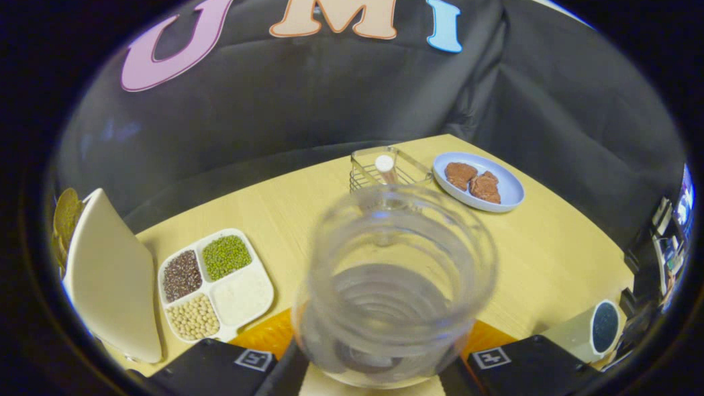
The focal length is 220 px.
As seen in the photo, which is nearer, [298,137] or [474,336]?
[474,336]

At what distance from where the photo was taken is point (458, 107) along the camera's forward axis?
675 millimetres

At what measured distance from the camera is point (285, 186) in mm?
376

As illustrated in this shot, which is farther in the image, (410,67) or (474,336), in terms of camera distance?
(410,67)

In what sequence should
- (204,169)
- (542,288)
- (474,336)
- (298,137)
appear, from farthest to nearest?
(298,137) → (204,169) → (542,288) → (474,336)

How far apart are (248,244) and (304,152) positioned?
0.34 metres

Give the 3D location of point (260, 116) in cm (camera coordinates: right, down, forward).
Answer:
(-19.7, -20.1, 41.1)

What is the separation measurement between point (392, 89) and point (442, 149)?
0.23 meters

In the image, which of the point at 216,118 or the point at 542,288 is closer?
the point at 542,288

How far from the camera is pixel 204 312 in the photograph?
0.498 feet

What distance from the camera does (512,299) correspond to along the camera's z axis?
0.19 metres

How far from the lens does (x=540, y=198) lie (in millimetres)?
372

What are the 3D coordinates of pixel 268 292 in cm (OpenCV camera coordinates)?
(-8.5, 10.3, 18.6)

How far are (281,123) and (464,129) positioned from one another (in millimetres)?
668

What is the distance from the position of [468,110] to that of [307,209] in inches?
30.18

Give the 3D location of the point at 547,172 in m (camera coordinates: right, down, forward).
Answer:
(0.863, -0.167, 0.689)

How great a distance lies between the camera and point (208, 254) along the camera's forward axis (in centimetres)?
21.4

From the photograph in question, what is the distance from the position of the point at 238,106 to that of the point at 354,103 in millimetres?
277

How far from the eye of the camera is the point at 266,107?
404 millimetres

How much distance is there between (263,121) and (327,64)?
20.2 cm

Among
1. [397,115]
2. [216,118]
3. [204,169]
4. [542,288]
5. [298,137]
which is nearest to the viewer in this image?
[542,288]

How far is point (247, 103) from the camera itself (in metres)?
0.38

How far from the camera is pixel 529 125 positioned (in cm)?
69.0
